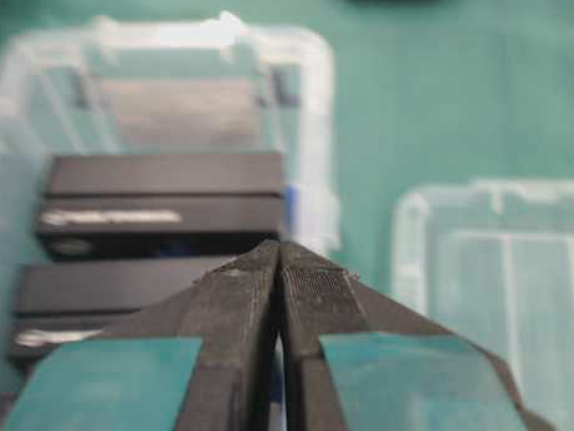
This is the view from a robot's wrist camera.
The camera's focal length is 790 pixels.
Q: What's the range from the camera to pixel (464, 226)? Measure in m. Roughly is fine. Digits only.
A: 0.56
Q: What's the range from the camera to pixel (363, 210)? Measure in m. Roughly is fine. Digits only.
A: 0.57
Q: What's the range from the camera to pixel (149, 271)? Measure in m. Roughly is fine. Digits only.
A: 0.42
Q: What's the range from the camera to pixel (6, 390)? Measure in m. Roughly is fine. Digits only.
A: 0.42
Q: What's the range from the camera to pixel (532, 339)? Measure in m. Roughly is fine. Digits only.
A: 0.51
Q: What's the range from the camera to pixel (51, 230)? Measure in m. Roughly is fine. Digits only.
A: 0.44
